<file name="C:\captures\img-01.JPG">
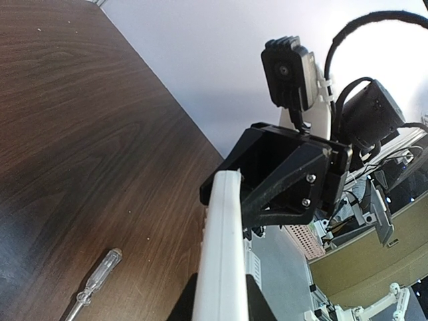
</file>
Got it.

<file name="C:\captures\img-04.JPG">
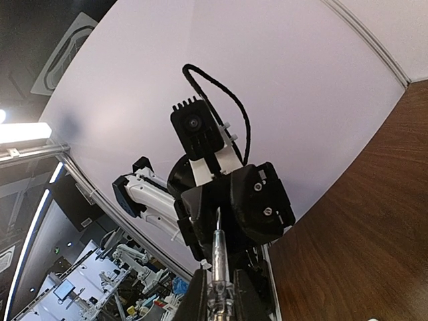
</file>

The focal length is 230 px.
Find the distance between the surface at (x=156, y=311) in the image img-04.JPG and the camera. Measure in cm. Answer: 142.1 cm
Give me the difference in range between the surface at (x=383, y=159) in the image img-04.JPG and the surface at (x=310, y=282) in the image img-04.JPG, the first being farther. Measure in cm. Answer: 7.3 cm
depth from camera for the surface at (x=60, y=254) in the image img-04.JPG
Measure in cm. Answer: 389.4 cm
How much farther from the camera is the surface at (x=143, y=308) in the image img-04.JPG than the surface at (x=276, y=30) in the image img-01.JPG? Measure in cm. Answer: 93.8 cm
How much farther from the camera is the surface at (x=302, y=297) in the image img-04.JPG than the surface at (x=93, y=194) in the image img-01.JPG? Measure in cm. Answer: 12.4 cm
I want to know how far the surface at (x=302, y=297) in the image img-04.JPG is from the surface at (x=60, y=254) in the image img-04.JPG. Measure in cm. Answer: 538.7 cm
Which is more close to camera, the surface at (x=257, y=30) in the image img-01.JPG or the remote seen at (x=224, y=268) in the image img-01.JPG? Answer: The remote seen at (x=224, y=268) in the image img-01.JPG
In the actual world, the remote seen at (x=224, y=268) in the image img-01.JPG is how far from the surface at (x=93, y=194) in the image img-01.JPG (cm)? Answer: 22.1 cm
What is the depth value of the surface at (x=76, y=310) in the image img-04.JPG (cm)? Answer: 230.1 cm
